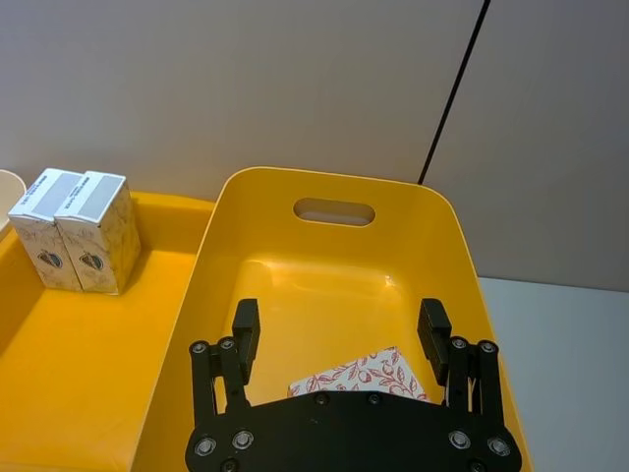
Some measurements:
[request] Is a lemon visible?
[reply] No.
